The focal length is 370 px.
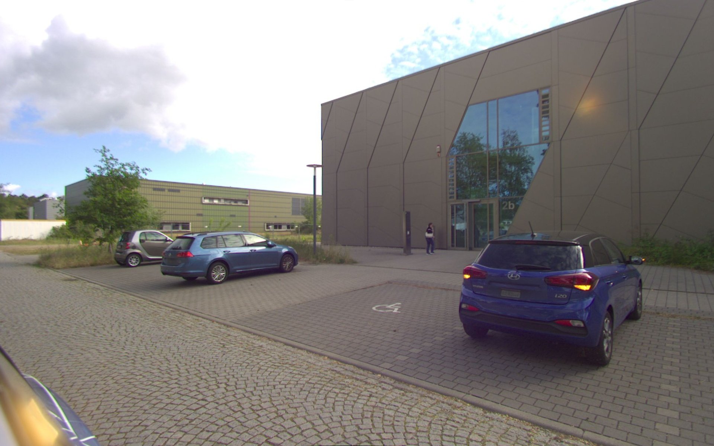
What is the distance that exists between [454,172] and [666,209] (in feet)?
28.9

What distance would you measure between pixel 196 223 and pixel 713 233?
7556 cm

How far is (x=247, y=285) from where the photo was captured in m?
10.2

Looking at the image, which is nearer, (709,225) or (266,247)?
(266,247)

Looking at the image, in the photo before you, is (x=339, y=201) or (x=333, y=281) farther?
(x=339, y=201)

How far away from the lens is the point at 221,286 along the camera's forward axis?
405 inches

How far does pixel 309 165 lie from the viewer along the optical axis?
16603 millimetres

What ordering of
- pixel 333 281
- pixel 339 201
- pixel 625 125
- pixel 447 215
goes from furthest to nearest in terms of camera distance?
pixel 339 201 > pixel 447 215 > pixel 625 125 > pixel 333 281

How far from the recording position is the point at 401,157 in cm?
2181

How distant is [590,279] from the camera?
4.10m

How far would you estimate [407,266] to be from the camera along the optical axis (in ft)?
44.4

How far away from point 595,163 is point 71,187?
287 ft

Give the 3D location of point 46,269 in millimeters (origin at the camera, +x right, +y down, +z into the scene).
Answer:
(-13354, 2024, 16243)

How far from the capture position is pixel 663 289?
8.46 meters

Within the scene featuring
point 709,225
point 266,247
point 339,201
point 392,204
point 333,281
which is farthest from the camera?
point 339,201

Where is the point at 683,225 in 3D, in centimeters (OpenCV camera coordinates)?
(1217, 11, 1360)

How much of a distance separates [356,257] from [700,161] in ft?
44.7

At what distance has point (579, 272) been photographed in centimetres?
411

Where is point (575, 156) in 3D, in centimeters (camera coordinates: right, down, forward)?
(962, -272, 1594)

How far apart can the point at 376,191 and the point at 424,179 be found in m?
3.46

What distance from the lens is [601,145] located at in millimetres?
15334

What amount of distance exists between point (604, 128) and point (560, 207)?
3.49 m
